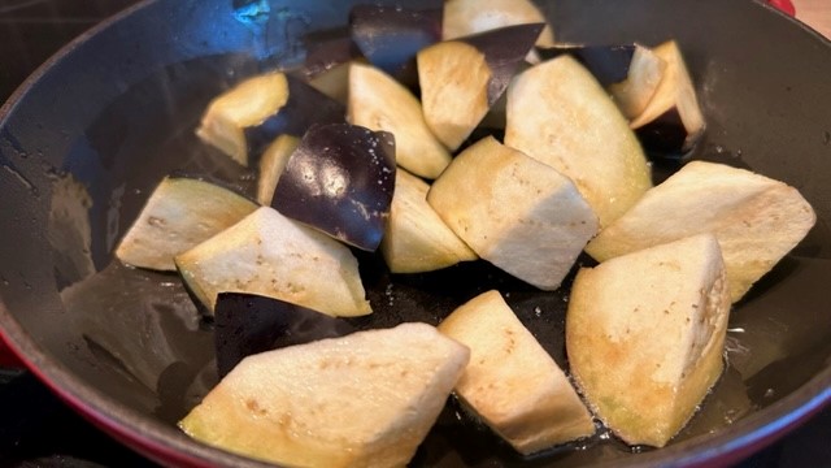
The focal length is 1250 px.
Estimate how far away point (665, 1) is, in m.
0.386
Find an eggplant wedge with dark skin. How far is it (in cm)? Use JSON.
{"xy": [274, 267], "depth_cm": 31.2}
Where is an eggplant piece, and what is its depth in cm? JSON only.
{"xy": [721, 213], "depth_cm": 31.5}
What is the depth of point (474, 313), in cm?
29.6
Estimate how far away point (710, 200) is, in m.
0.316
